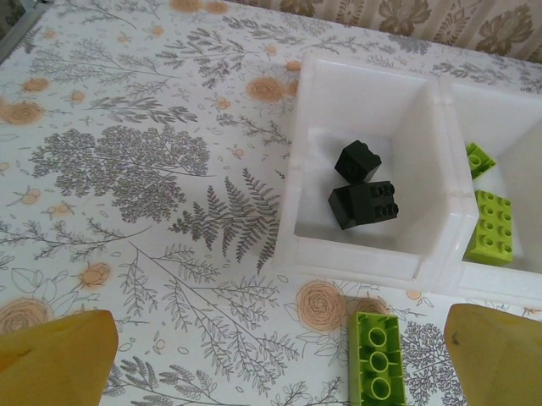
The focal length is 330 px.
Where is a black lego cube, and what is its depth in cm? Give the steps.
Location: (358, 164)
Opposite edges: (342, 151), (372, 176)
Apparent span = √((372 − 342)² + (176 − 151)²) = 39 px
Real span ≈ 3.5 cm
Depth = focal length × real span ÷ apparent span = 330 × 3.5 ÷ 39 = 29.6 cm
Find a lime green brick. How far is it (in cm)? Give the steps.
Location: (480, 162)
Opposite edges: (468, 146), (485, 172)
Apparent span = √((485 − 468)² + (172 − 146)²) = 31 px
Real span ≈ 3.1 cm
Depth = focal length × real span ÷ apparent span = 330 × 3.1 ÷ 31 = 33.0 cm
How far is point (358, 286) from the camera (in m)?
0.270
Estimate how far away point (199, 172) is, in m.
0.305
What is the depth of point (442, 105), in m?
0.272
